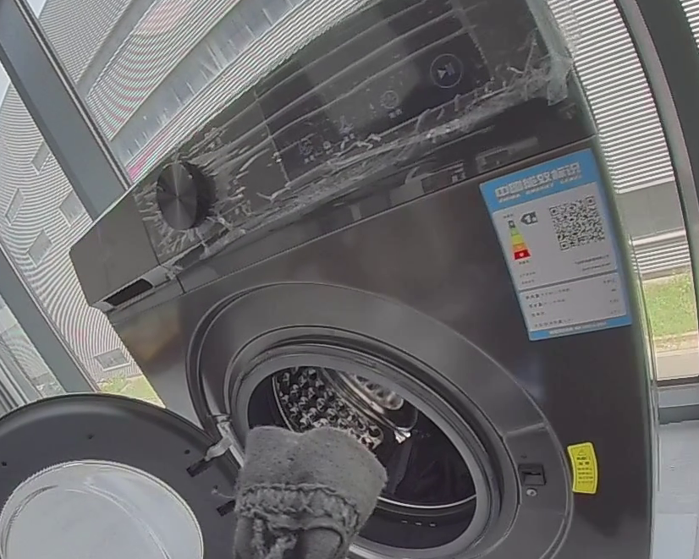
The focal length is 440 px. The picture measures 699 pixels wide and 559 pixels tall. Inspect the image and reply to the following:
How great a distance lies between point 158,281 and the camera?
1.465 ft

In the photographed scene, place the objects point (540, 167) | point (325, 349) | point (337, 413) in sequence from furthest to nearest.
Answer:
point (337, 413)
point (325, 349)
point (540, 167)

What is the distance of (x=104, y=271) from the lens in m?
0.485

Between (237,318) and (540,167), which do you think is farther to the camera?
(237,318)

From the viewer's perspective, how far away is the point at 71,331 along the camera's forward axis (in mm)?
2220

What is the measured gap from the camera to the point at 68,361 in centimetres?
233.8

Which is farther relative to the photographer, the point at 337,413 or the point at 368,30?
the point at 337,413

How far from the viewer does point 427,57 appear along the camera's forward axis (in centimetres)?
24.4

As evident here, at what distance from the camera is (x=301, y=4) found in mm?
902

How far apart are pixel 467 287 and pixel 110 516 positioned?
52.4cm

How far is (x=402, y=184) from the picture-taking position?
0.941 ft

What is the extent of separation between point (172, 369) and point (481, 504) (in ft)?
1.318

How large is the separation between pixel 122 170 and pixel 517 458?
4.918 feet

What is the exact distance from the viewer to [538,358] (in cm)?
30.0

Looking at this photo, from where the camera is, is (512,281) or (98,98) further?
(98,98)

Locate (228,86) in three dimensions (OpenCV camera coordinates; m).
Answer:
(-0.291, -0.504, 1.075)

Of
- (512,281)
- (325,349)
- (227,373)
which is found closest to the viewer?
(512,281)

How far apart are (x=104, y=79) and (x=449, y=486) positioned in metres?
1.487

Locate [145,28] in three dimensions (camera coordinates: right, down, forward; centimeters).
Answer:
(-53.9, -74.1, 110.0)

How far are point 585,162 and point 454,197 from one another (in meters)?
0.079

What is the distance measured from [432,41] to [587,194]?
119 millimetres

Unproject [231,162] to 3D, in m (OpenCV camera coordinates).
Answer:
(-0.089, -0.094, 0.336)

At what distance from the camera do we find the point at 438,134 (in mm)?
256
